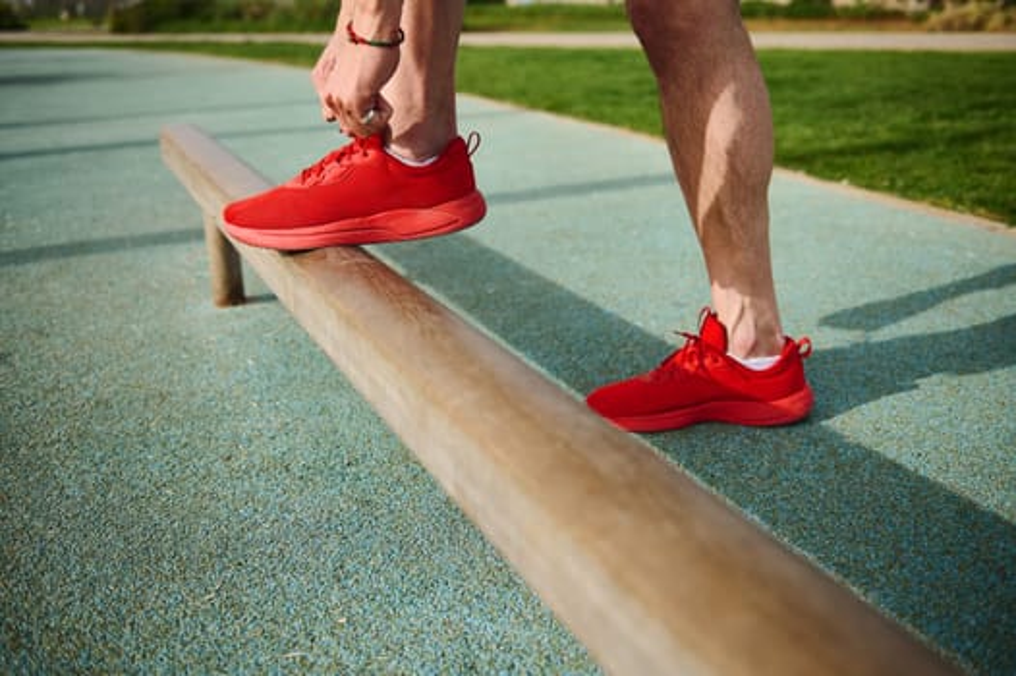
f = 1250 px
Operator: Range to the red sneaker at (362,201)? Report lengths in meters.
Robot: 1.374 meters
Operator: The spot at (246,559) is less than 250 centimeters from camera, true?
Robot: yes
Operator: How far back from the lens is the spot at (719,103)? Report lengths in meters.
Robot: 1.358 meters
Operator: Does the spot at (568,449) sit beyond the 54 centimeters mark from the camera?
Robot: yes
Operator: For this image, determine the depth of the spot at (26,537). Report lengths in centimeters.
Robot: 128.5 centimeters
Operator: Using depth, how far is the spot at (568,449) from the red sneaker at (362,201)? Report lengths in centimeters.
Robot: 55.9 centimeters
